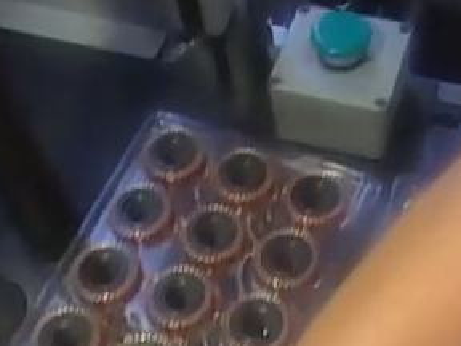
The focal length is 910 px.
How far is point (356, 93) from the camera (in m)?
0.567
